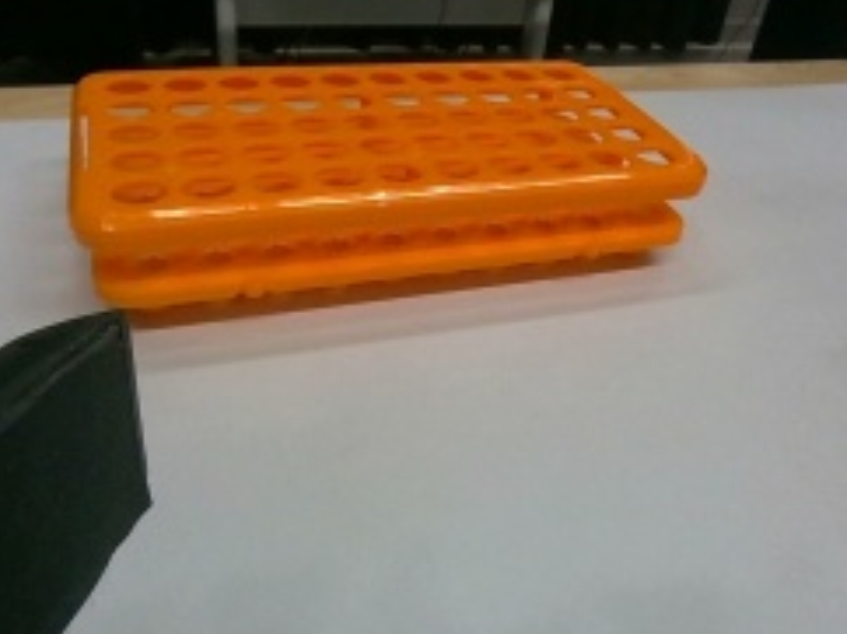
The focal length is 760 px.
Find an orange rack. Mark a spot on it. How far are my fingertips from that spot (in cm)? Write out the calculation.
Where the fingertips would meet: pixel (505, 363), depth ≈ 11.4 cm
Orange rack: pixel (274, 180), depth ≈ 27.7 cm
Ahead = object depth - fingertip depth = 27.7 - 11.4 = 16.3 cm
Right of the fingertips ≈ -7.0 cm
Down from the fingertips ≈ -5.6 cm
Total distance = √(ahead² + right² + down²) = √(16.3² + (-7.0)² + (-5.6)²) = 18.6 cm
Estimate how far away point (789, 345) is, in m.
0.305
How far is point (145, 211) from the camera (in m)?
0.246
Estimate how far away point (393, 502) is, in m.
0.222
